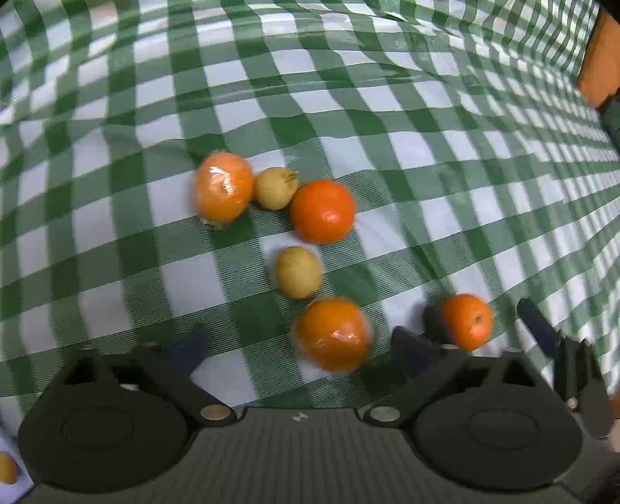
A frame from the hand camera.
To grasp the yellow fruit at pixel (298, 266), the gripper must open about 1.0 in.
